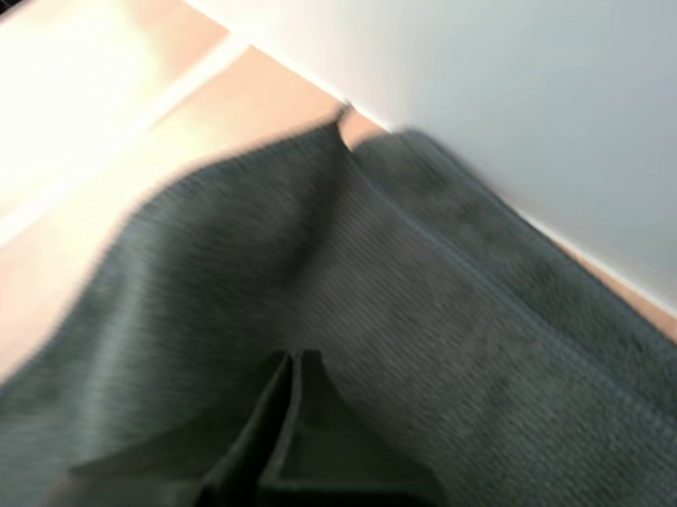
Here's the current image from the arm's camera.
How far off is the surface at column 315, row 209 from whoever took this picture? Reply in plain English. Approximately 13.2 cm.
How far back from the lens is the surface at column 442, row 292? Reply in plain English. The depth is 11.7 cm.
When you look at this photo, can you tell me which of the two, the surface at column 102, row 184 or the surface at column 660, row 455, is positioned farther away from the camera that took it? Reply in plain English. I think the surface at column 102, row 184.
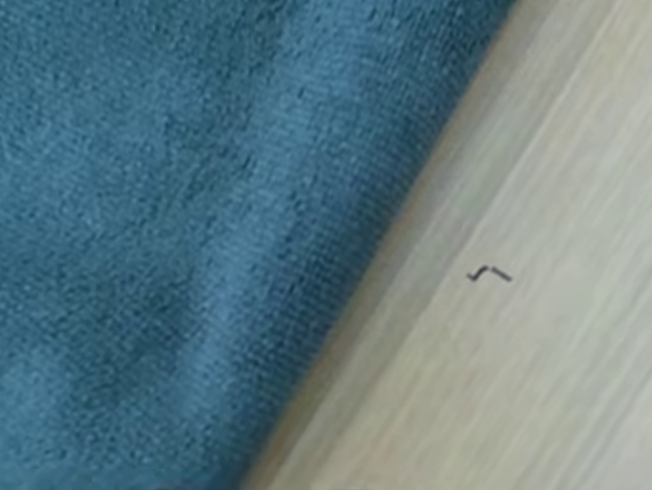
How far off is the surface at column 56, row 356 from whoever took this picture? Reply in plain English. Approximately 16.3 cm.
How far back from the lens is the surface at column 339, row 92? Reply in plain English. The depth is 16.2 cm.
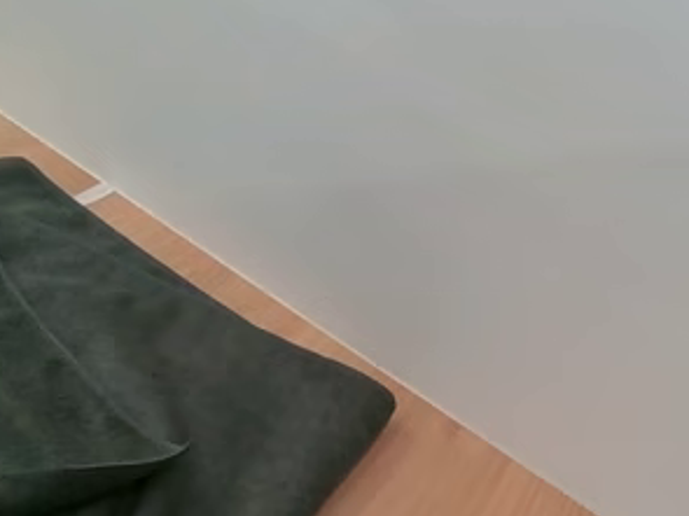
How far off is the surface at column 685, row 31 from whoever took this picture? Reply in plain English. Approximately 46.0 cm.
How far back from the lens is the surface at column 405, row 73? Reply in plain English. The depth is 56.1 cm.
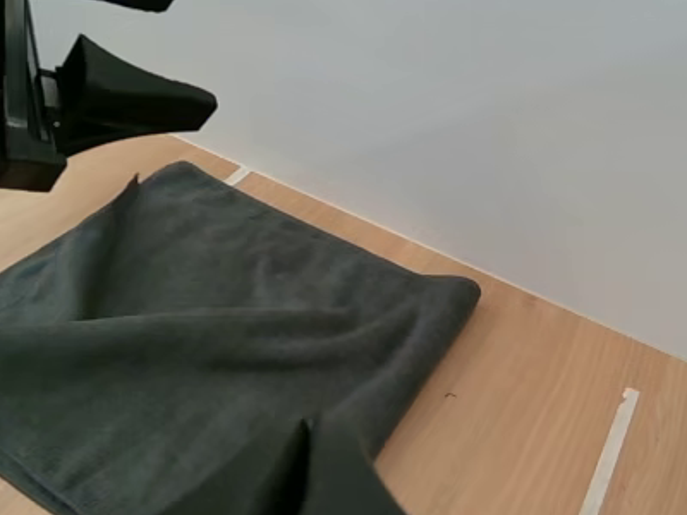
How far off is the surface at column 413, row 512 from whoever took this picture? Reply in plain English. Approximately 45.5 cm.
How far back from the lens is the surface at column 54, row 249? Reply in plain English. The depth is 62.9 cm.
